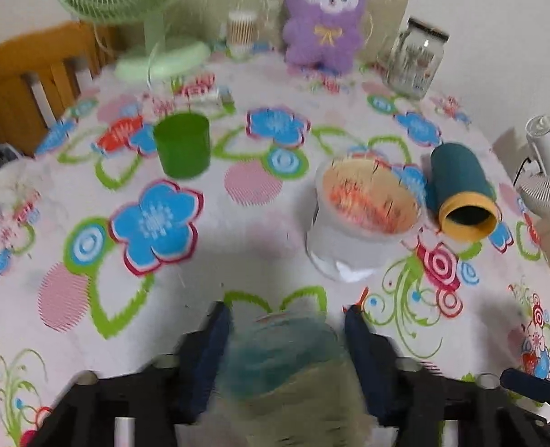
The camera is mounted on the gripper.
Question: Say the depth of the green cup located at (183, 144). (in mm) No need to be exact.
Answer: 220 millimeters

Question: Along the viewing direction, how far away is the spot at (97, 155)? (in mm) No need to be exact.
Answer: 265 millimeters

Question: Work out how far the spot at (118, 253) is from the camera's viewpoint. (in mm) No need to be exact.
Answer: 204 millimeters

Question: Need depth of the flowered table located at (55, 238) from the camera. (in mm) No need to be exact.
Answer: 203 millimeters

Question: Which is farther away in this picture, the spot at (333, 308) or the spot at (184, 366)?
Answer: The spot at (333, 308)

Question: which one is more distant the spot at (191, 387) or the spot at (134, 103)
Answer: The spot at (134, 103)

